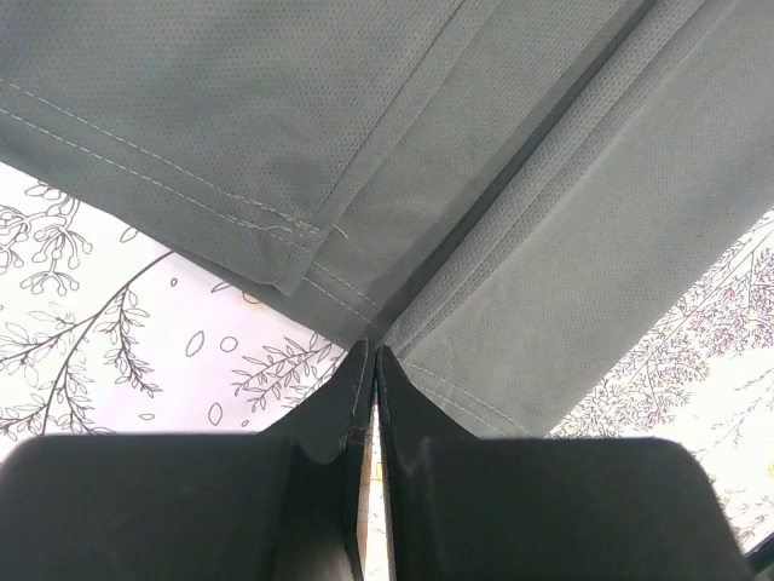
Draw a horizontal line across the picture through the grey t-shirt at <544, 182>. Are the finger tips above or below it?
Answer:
Below
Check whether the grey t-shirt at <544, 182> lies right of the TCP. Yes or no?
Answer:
Yes
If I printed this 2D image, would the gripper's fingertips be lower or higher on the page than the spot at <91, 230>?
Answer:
Lower
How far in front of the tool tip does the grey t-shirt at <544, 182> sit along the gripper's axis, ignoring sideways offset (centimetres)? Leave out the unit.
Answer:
4.4
